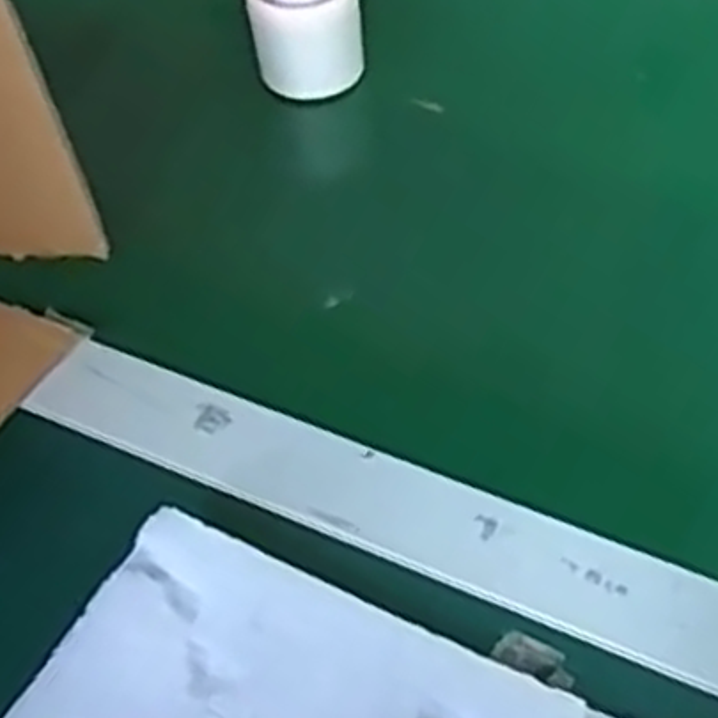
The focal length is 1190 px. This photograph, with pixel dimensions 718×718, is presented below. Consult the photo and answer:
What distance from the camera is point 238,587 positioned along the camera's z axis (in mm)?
433

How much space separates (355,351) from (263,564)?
559mm

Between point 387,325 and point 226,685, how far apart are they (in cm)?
58.6

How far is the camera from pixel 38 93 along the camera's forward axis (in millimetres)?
485

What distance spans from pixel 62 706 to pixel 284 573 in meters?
0.082

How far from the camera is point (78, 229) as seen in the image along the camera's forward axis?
1.739ft

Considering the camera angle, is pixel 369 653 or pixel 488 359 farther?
pixel 488 359

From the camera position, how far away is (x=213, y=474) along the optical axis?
483 millimetres

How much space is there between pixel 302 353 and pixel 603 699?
57.7 centimetres

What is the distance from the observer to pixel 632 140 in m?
0.895

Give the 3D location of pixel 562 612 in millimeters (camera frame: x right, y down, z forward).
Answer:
(74, 91, 429)

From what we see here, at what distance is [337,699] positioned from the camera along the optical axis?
1.339ft

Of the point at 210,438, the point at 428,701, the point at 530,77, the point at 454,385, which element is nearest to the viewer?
the point at 428,701

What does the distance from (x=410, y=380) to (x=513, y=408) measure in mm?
87

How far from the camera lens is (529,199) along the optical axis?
92.8 cm

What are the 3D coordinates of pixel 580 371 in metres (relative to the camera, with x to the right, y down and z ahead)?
(0.180, 0.010, 0.955)

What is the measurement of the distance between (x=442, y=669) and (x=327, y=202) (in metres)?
0.601

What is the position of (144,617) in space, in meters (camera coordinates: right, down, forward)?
(-0.072, 0.088, 0.430)

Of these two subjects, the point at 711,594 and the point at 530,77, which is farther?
the point at 530,77

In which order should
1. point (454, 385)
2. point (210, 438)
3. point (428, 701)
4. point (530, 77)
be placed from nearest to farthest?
point (428, 701)
point (210, 438)
point (530, 77)
point (454, 385)

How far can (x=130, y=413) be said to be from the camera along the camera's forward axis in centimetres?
50.5

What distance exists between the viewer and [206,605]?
0.430 metres
